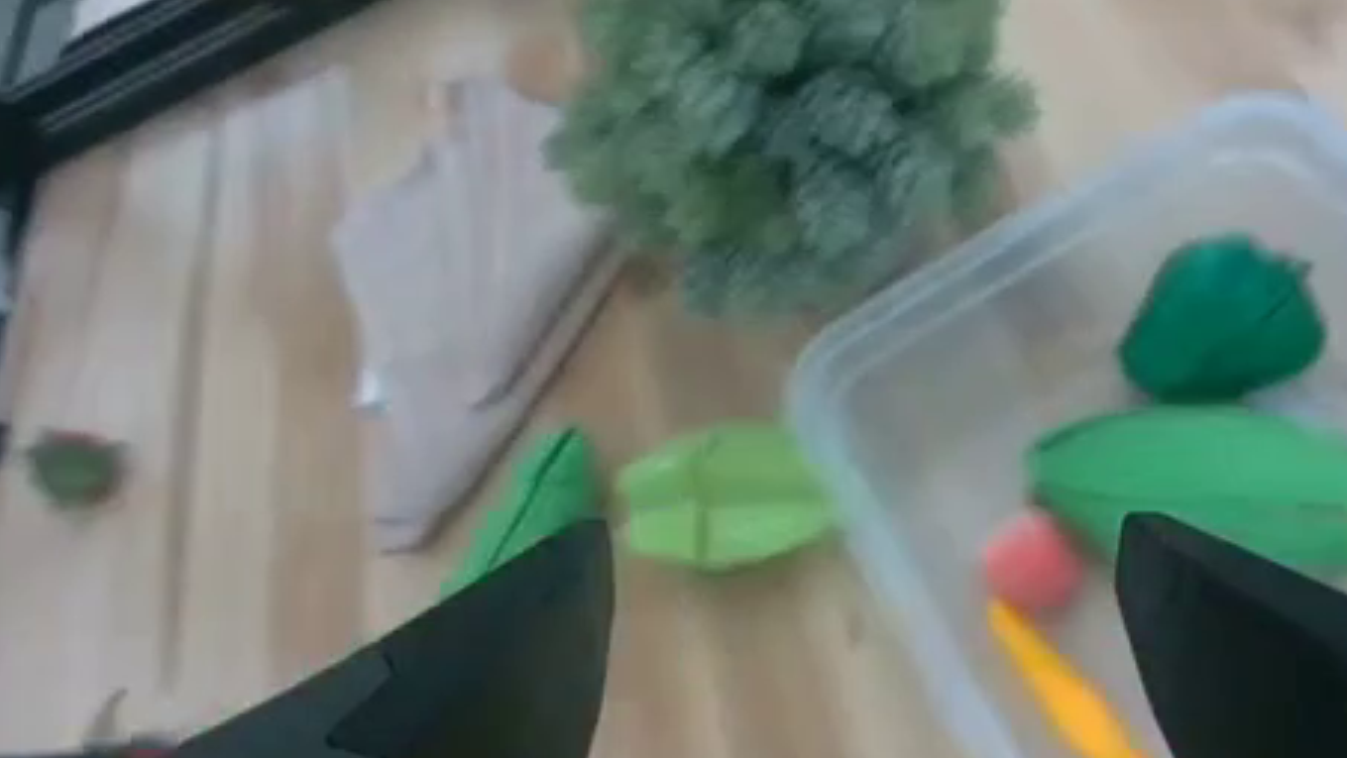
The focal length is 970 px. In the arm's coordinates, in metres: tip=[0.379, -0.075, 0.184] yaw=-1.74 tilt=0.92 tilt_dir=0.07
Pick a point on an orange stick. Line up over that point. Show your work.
Orange stick: pixel (1071, 703)
Spot straight below the gripper: (996, 747)
Offset right in the picture ≈ 0.017 m
Offset up in the picture ≈ 0.018 m
Picture right, in the arm's axes = (cos(yaw), sin(yaw)) = (cos(-1.74), sin(-1.74)) = (-0.168, -0.986)
Picture up, in the arm's axes = (-sin(yaw), cos(yaw)) = (0.986, -0.168)
Move = offset right * picture right + offset up * picture up = 0.017 * (-0.168, -0.986) + 0.018 * (0.986, -0.168) = (0.015, -0.020) m
Goal = tip + move = (0.379, -0.075) + (0.015, -0.020) = (0.394, -0.095) m
Distance to move = sqrt(0.015^2 + (-0.020)^2) = 0.025 m
Lined up already (within 0.02 m)? 0.025 >= 0.02, so no
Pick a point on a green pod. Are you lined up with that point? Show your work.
Green pod: pixel (1205, 477)
Spot straight below the gripper: (996, 747)
Offset right in the picture ≈ 0.060 m
Offset up in the picture ≈ 0.066 m
Picture right, in the arm's axes = (cos(yaw), sin(yaw)) = (cos(-1.74), sin(-1.74)) = (-0.168, -0.986)
Picture up, in the arm's axes = (-sin(yaw), cos(yaw)) = (0.986, -0.168)
Move = offset right * picture right + offset up * picture up = 0.060 * (-0.168, -0.986) + 0.066 * (0.986, -0.168) = (0.055, -0.070) m
Goal = tip + move = (0.379, -0.075) + (0.055, -0.070) = (0.434, -0.145) m
Distance to move = sqrt(0.055^2 + (-0.070)^2) = 0.089 m
Lined up (within 0.02 m)? 0.089 >= 0.02, so no
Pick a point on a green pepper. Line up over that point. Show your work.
Green pepper: pixel (1214, 319)
Spot straight below the gripper: (996, 747)
Offset right in the picture ≈ 0.072 m
Offset up in the picture ≈ 0.113 m
Picture right, in the arm's axes = (cos(yaw), sin(yaw)) = (cos(-1.74), sin(-1.74)) = (-0.168, -0.986)
Picture up, in the arm's axes = (-sin(yaw), cos(yaw)) = (0.986, -0.168)
Move = offset right * picture right + offset up * picture up = 0.072 * (-0.168, -0.986) + 0.113 * (0.986, -0.168) = (0.099, -0.090) m
Goal = tip + move = (0.379, -0.075) + (0.099, -0.090) = (0.478, -0.165) m
Distance to move = sqrt(0.099^2 + (-0.090)^2) = 0.134 m
Lined up already (within 0.02 m)? 0.134 >= 0.02, so no
